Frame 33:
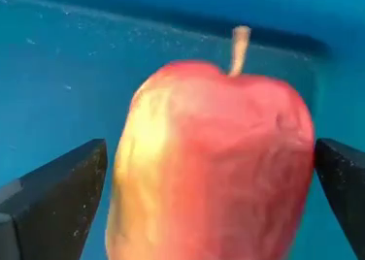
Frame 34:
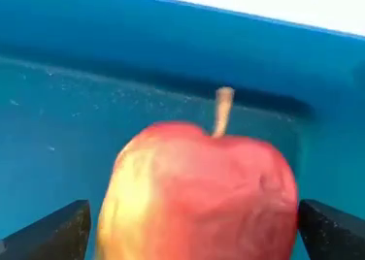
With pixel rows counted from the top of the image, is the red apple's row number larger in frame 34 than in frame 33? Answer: Yes.
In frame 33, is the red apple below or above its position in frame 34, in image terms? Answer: Above.
